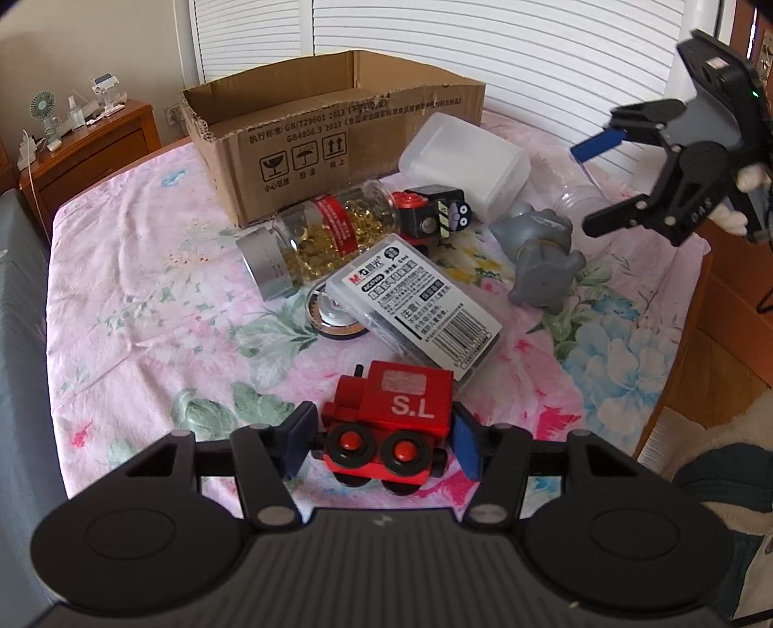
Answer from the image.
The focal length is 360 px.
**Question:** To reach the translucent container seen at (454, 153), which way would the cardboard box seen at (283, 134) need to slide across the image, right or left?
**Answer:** Right

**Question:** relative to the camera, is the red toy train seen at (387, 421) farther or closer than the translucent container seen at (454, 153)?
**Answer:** Closer

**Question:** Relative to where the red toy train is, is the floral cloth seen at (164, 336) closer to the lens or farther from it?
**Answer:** Farther

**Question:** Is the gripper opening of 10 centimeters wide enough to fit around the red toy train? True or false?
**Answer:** True

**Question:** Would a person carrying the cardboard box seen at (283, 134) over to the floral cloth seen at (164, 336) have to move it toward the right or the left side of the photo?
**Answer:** Left

